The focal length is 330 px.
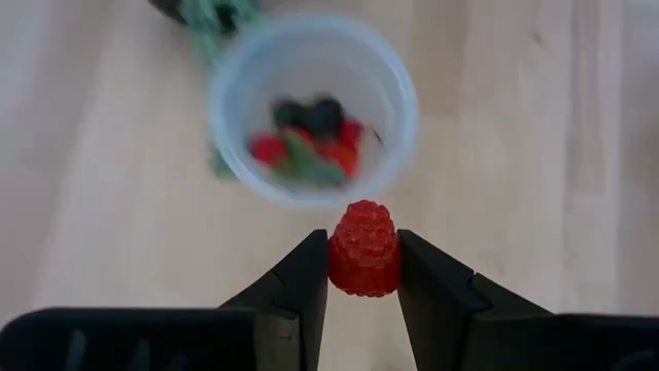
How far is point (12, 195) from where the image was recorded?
0.778 feet

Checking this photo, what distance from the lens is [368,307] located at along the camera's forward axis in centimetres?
24.7

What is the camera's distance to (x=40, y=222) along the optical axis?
0.775 ft

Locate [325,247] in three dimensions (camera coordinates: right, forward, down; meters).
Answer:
(-0.002, 0.093, 0.016)

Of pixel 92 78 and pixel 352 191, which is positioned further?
pixel 92 78

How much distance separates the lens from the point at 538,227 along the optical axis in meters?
0.266

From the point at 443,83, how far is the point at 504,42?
0.226 feet

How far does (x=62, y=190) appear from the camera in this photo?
0.240 meters

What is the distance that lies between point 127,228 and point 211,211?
61 millimetres

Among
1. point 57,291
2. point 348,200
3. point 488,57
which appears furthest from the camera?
point 488,57

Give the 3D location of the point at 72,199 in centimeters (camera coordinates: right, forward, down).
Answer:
(-18.9, 24.0, 0.7)

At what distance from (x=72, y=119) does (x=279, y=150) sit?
0.163m

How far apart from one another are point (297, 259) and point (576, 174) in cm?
28.7

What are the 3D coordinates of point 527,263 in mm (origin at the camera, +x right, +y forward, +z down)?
(154, 261, 58)

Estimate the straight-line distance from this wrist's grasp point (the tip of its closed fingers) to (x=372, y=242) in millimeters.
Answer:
12

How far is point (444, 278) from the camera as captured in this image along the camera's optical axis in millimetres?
71

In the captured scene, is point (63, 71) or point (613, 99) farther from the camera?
point (613, 99)

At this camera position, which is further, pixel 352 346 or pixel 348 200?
pixel 352 346

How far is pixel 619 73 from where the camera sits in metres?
0.290

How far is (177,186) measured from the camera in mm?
248

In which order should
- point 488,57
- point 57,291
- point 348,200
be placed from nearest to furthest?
1. point 348,200
2. point 57,291
3. point 488,57

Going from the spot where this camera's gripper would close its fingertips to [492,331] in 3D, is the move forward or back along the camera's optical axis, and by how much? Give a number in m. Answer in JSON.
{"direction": "back", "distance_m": 0.059}

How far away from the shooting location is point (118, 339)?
0.036m

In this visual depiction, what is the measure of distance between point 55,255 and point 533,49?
41.1cm

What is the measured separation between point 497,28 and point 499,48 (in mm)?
19

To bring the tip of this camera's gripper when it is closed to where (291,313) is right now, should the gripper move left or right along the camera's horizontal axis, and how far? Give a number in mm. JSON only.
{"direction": "left", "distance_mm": 17}

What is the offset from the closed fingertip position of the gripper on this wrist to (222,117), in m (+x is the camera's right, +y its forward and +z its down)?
(-0.069, 0.068, -0.057)
